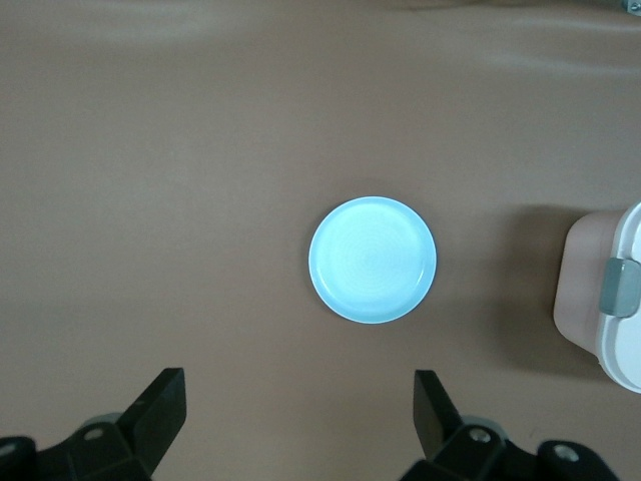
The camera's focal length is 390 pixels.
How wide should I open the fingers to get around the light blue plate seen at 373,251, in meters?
0.187 m
